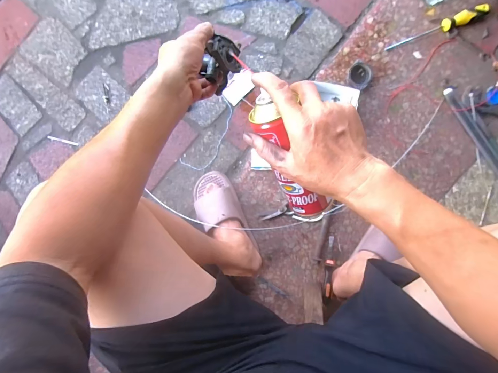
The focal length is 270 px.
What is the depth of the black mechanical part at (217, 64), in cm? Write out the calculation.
Opposite edges: (232, 41), (202, 77)
Physical size across the line of sight ≈ 7.2 cm
Size in the image = √((232 - 202)² + (77 - 41)²) = 47 px
Distance = focal length · physical size / size in the image = 270 · 7.2 / 47 = 41.4 cm
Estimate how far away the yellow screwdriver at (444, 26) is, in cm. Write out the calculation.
Opposite edges: (385, 51), (489, 4)
Physical size across the line of sight ≈ 27.3 cm
Size in the image = √((489 - 385)² + (51 - 4)²) = 114 px
Distance = focal length · physical size / size in the image = 270 · 27.3 / 114 = 64.7 cm
